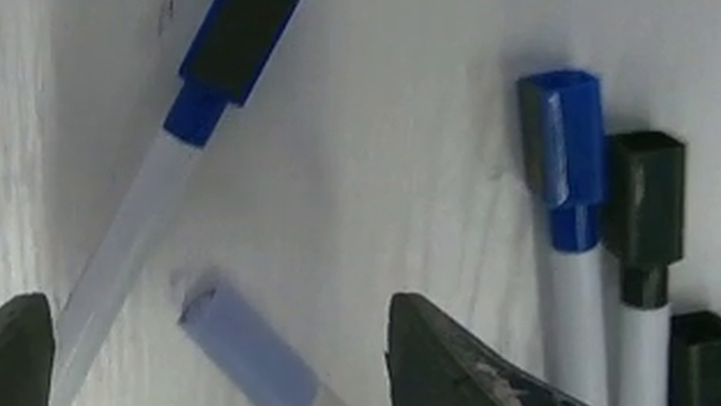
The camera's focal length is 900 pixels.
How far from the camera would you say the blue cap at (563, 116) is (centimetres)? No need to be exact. 16
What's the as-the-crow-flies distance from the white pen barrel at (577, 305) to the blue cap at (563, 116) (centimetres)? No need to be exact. 4
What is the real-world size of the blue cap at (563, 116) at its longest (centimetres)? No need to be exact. 3
